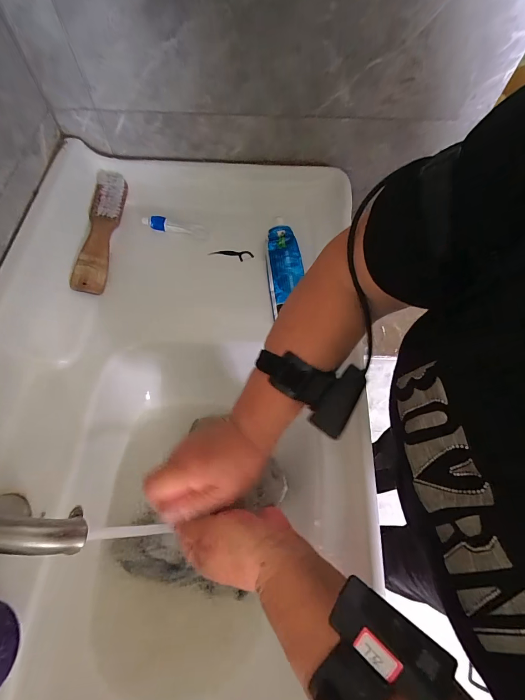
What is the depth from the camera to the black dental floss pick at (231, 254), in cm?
53.8
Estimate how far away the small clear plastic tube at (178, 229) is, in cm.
53.9
